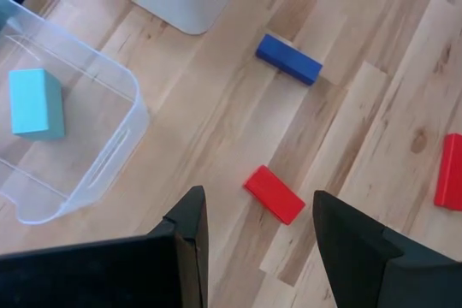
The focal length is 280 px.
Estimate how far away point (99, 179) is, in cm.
25.9
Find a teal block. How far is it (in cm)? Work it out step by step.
Position in the image: (36, 103)
Edges: (34, 68), (38, 139)
Size in pixels = sqrt((38 - 34)**2 + (139 - 68)**2) = 71 px
True size ~ 6.6 cm
Distance = focal length * true size / size in pixels = 280 * 6.6 / 71 = 26.0 cm
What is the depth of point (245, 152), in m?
0.311
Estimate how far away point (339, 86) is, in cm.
33.7
